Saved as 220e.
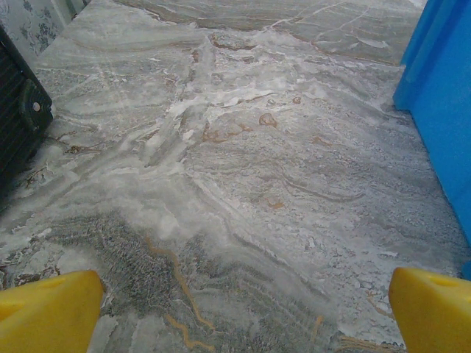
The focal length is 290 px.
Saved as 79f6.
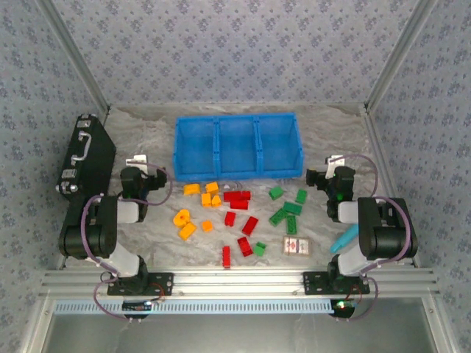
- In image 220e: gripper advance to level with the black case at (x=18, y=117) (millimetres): 109
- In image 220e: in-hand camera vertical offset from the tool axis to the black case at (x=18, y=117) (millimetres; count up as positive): 27
